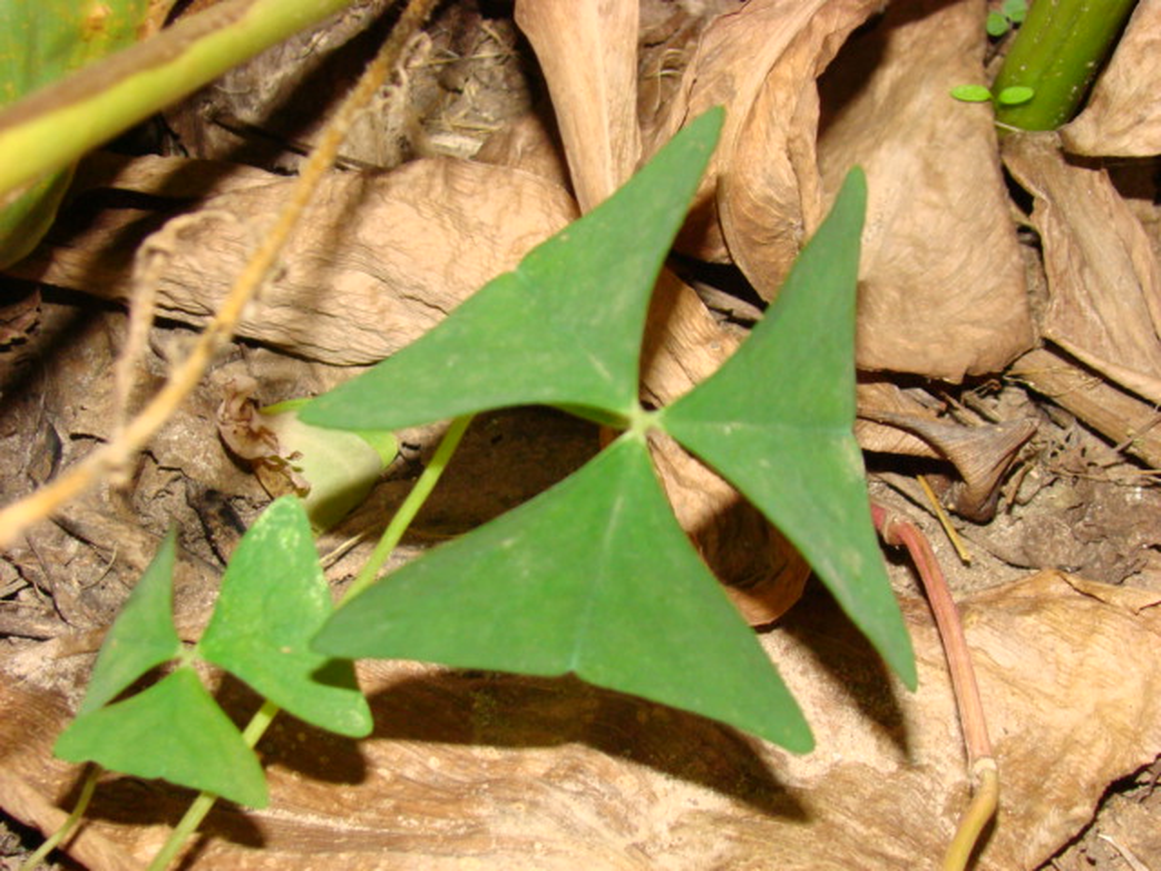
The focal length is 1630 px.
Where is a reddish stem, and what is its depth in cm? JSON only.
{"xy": [946, 626], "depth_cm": 15.7}
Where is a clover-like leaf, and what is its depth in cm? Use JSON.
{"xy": [804, 427], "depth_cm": 13.3}
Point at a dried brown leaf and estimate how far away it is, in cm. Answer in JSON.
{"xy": [332, 256], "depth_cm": 16.4}
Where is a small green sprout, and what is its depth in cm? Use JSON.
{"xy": [987, 95], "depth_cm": 17.4}
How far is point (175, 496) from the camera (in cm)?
17.3
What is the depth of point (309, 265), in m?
0.164
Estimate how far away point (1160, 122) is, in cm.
16.8
